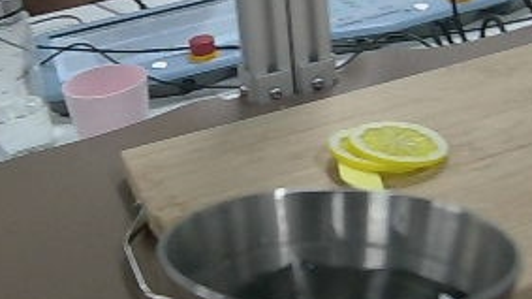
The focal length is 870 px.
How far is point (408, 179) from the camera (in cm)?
48.5
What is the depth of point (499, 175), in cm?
48.0
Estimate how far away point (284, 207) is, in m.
0.22
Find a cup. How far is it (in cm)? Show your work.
Location: (104, 96)
Opposite edges: (68, 110), (148, 83)
Span in pixels = sqrt((148 - 68)**2 + (110 - 83)**2) = 84 px
Actual span ~ 7.4 cm
Depth = focal length * actual span / span in pixels = 870 * 7.4 / 84 = 76.6 cm
